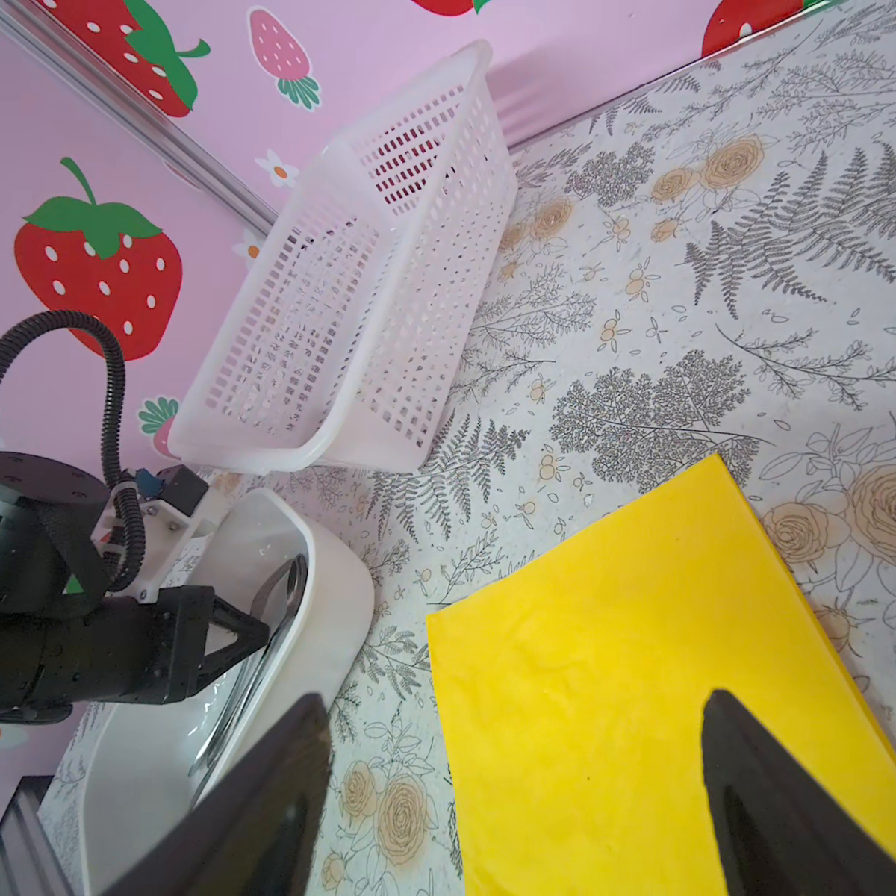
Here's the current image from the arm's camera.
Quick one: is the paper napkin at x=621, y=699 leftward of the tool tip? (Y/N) N
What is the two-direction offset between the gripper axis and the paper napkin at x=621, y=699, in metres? 0.052 meters to the right and 0.121 meters down
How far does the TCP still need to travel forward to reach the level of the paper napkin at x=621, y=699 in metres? 0.096 meters
